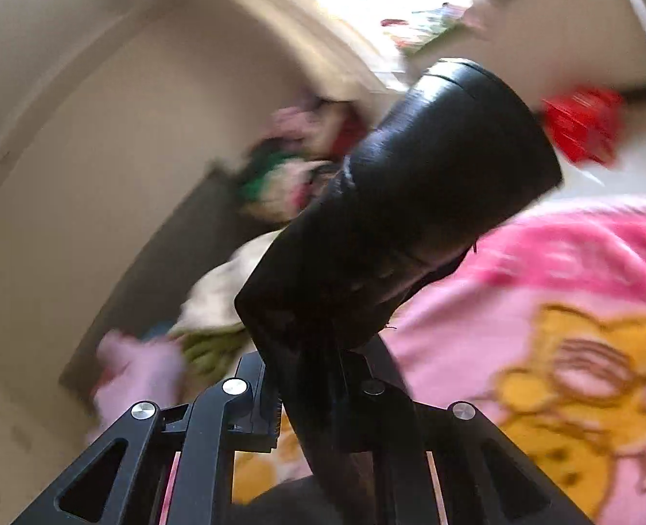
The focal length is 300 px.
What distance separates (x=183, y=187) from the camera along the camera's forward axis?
200.4cm

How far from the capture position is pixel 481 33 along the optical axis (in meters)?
0.921

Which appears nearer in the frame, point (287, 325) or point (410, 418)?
point (410, 418)

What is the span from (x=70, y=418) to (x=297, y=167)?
281.5 cm

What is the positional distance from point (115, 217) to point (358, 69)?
1.953m

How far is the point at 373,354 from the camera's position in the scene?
0.088m

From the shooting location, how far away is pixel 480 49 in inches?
39.24

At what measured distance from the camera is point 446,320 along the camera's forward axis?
34.6 cm

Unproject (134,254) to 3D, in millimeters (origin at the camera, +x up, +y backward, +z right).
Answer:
(53, -1888, -1394)

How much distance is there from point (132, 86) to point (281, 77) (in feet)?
4.296

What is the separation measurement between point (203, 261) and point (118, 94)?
165.8cm

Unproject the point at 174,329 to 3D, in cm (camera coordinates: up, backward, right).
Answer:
(-23.2, -90.3, -50.0)

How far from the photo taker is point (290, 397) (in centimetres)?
8.3

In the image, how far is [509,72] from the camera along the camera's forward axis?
3.219 ft

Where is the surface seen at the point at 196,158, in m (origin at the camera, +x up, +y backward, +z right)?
(0.795, -2.028, -0.956)

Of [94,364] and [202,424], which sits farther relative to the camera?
[94,364]

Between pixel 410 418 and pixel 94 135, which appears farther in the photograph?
pixel 94 135

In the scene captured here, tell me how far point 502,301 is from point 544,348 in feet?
0.287

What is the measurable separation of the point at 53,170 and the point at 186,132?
1234mm

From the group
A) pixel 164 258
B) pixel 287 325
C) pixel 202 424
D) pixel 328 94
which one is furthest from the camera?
pixel 164 258

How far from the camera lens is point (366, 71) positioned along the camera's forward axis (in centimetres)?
136.9

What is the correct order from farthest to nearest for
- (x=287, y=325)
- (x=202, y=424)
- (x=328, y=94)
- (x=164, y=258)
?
1. (x=164, y=258)
2. (x=328, y=94)
3. (x=287, y=325)
4. (x=202, y=424)

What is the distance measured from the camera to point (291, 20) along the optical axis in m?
1.301
